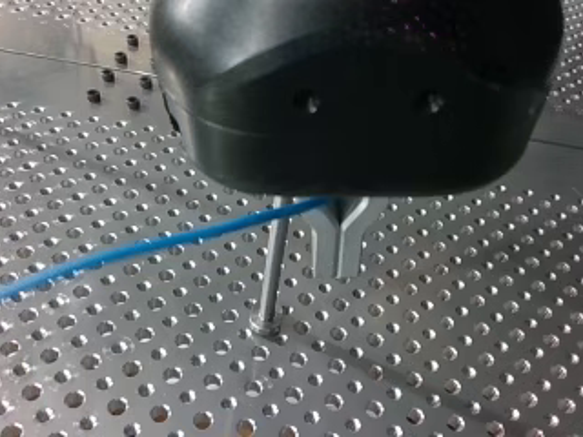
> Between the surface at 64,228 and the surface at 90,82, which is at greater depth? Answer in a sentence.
The surface at 90,82 lies farther out.
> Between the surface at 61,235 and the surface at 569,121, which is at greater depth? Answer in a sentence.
The surface at 569,121 lies farther out.
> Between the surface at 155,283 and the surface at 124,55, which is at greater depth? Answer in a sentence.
The surface at 124,55 lies farther out.
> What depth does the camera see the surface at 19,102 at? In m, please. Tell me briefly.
0.409 m from the camera.
